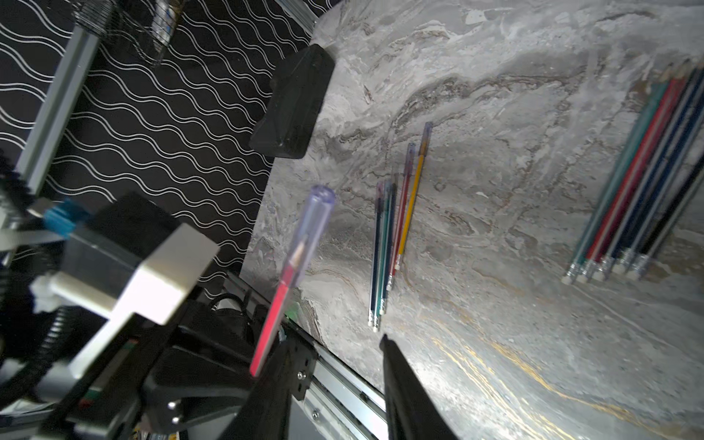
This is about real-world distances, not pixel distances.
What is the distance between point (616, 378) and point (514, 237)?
0.379 ft

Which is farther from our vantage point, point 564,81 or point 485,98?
point 485,98

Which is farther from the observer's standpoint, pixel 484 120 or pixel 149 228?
pixel 484 120

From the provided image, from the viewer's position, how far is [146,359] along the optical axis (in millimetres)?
132

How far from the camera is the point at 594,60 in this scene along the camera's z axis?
0.239 m

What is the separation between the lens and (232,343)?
0.159 meters

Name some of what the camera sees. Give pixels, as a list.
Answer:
- clear protective cover (310, 224)

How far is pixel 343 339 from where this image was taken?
0.356 m

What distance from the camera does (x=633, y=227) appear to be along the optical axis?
193 millimetres

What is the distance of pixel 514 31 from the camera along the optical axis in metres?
0.301

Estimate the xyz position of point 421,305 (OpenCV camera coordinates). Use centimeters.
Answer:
(9.6, 10.0, 29.1)

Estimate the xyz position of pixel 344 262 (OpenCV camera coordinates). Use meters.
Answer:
(0.006, 0.070, 0.392)

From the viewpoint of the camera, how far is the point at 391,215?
1.145ft

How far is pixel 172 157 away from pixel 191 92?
0.148 meters

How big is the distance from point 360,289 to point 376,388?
115 mm

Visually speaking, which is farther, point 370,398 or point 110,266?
point 370,398

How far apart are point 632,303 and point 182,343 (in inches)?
12.46

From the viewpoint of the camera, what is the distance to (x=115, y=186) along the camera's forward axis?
1.640 ft
